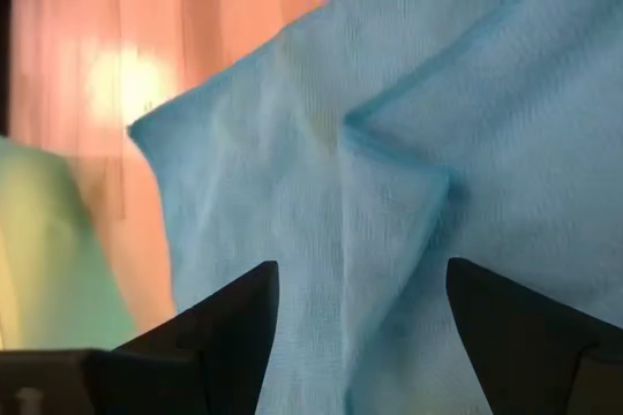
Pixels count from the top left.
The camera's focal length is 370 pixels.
How much left-right adjustment before the fingers are lined up with the blue towel at <436, 130>? Measure in cm. Leave out the unit. Positive means right.
Answer: +2.9
What's the camera's distance to the blue towel at <436, 130>? Measure in cm. Leave out the unit.
Answer: 13.2
In the gripper's camera frame: up or down to point at the blue towel at <436, 130>?
Answer: up
